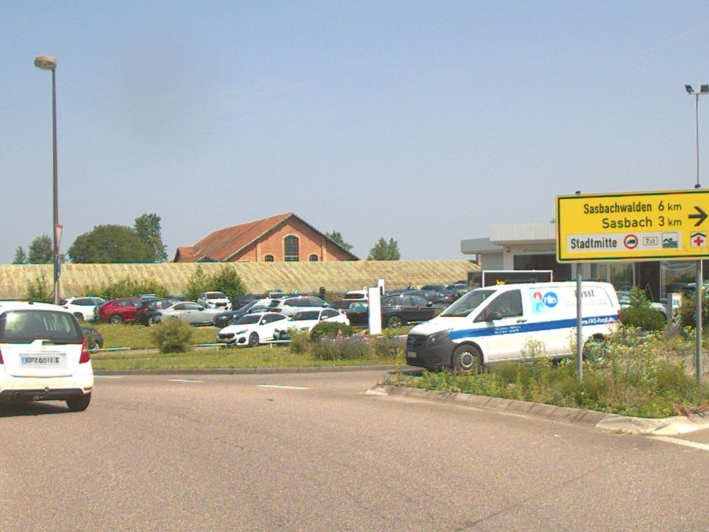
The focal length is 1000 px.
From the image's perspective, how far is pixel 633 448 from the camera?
10.6m

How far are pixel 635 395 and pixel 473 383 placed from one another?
3.41 metres

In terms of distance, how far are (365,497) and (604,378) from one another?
9018 millimetres

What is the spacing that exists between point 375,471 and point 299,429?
2943 millimetres

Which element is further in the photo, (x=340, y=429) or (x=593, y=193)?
(x=593, y=193)

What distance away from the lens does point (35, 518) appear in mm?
6866

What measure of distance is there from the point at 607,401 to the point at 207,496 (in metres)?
7.40

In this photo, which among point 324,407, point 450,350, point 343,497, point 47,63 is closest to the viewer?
point 343,497

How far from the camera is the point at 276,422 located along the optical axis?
12784 mm

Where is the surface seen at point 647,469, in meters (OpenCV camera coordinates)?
(2.70, 1.79, 9.23)

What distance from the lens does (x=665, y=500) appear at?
7.86 m

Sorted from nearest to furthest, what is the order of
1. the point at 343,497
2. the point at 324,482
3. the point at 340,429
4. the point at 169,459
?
1. the point at 343,497
2. the point at 324,482
3. the point at 169,459
4. the point at 340,429

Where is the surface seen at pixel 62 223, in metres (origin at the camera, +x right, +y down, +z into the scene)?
(-7.53, -1.04, 25.52)

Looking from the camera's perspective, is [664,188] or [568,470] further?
[664,188]

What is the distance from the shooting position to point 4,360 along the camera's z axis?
13.4 m

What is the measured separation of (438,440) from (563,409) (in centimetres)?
302

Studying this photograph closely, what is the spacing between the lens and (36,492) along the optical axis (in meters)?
7.78

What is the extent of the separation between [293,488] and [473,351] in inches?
530

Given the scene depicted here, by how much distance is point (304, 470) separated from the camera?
924 cm

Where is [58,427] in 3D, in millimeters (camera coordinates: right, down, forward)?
(-3676, 1916, 12270)

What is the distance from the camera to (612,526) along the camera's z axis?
22.9ft

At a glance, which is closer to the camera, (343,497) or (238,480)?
(343,497)

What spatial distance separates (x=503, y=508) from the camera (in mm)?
7477
